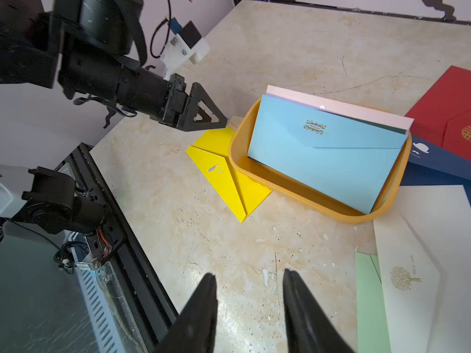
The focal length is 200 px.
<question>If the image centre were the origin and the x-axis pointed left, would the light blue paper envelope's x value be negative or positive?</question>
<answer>Negative.</answer>
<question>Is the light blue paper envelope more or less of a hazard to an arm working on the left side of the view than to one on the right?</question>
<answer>Less.</answer>
